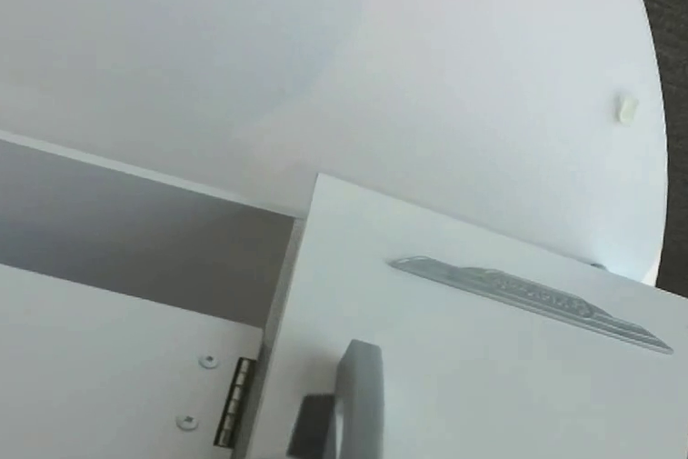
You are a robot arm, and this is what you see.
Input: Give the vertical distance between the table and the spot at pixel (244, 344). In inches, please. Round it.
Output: 7
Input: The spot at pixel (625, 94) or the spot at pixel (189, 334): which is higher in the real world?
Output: spot at pixel (189, 334)
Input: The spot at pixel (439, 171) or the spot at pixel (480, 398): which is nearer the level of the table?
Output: spot at pixel (439, 171)
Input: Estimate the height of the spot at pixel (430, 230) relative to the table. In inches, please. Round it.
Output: 3
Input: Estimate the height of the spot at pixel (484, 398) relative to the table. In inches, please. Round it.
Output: 8
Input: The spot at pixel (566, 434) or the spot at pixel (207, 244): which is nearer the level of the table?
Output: spot at pixel (207, 244)
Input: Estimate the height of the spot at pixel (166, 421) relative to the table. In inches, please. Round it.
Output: 9
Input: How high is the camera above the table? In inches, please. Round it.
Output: 15
